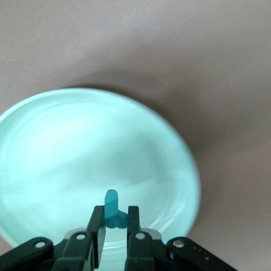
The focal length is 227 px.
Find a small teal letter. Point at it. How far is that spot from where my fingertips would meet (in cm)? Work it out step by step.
Where the fingertips would meet: at (115, 219), depth ≈ 16.4 cm
Small teal letter: at (112, 209), depth ≈ 15.4 cm
Forward = object depth - fingertip depth = 15.4 - 16.4 = -1.0 cm
Right of the fingertips ≈ -0.1 cm
Down from the fingertips ≈ -1.1 cm
Straight-line distance = √(forward² + right² + down²) = √((-1.0)² + (-0.1)² + (-1.1)²) = 1.5 cm
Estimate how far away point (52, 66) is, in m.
0.188
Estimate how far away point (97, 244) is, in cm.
12.8
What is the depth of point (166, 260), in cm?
10.7
